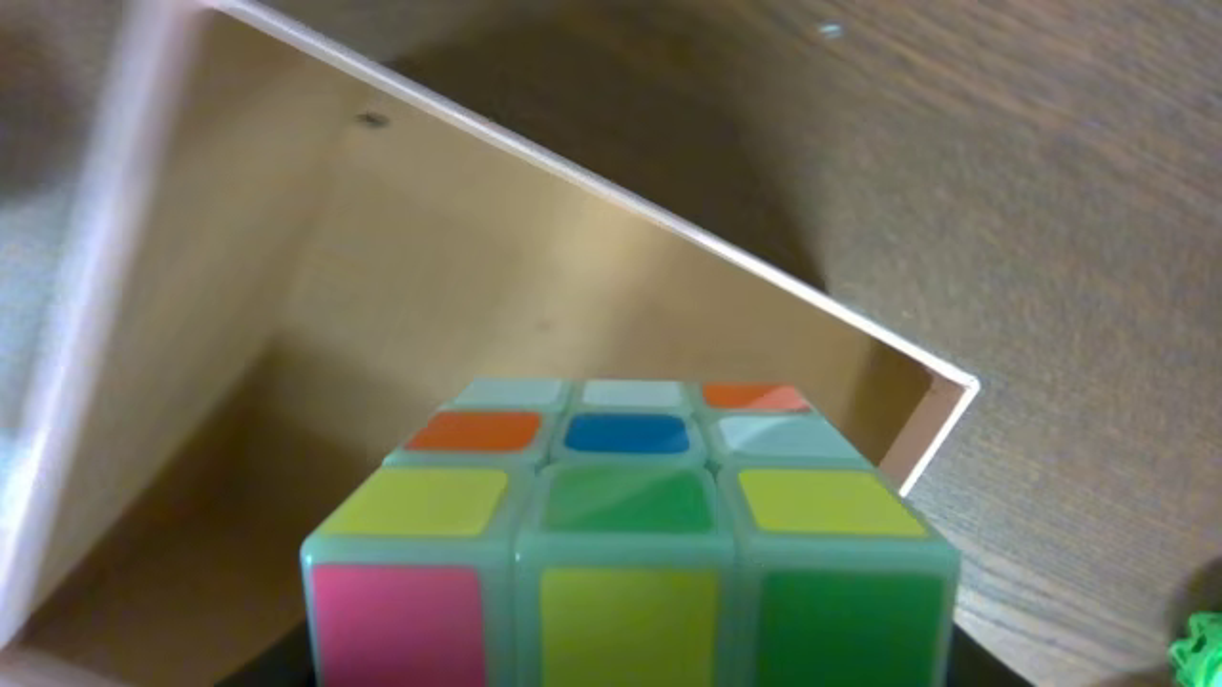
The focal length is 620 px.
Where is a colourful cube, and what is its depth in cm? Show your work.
Pixel: (846, 563)
Edges: (739, 577), (957, 577)
Apparent size = 957 - 739 = 218 px
Actual size ≈ 1.9 cm
Distance = focal length * actual size / apparent size = 620 * 1.9 / 218 = 5.4 cm
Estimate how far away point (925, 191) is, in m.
0.22
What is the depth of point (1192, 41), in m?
0.21
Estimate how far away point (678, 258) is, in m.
0.23
